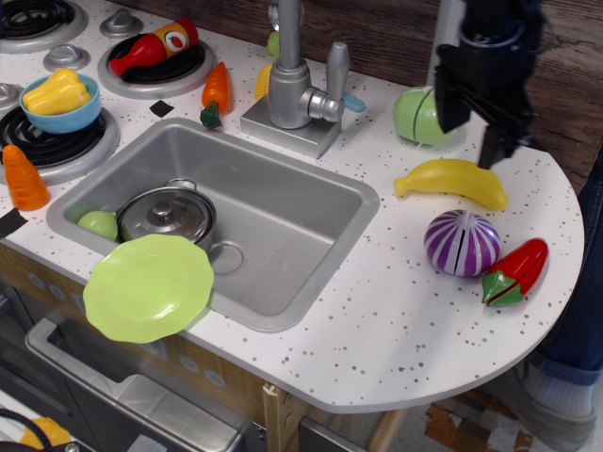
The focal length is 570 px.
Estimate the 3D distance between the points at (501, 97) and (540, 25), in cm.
5.1
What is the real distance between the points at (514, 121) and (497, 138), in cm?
1.6
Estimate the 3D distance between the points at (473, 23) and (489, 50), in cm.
2.1
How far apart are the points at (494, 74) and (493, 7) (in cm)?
5.2
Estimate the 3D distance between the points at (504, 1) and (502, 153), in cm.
12.9
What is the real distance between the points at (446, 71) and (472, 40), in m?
0.072
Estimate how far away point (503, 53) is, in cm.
38.1
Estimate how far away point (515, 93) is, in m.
0.402
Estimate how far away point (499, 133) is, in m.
0.403
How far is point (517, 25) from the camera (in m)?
0.375
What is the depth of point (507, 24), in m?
0.360
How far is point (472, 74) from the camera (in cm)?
40.3
